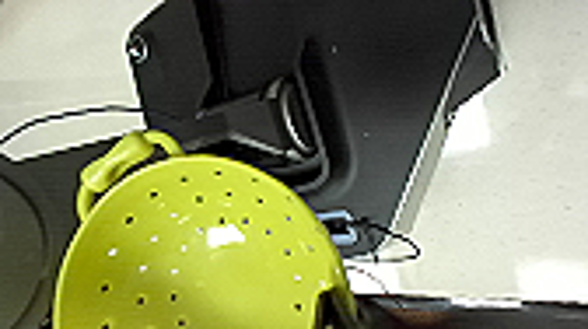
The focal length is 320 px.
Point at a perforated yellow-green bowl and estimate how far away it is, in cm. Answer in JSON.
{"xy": [204, 250], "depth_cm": 15.9}
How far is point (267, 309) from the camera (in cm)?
15.0
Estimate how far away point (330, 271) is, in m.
0.139
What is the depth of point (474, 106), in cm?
65.8
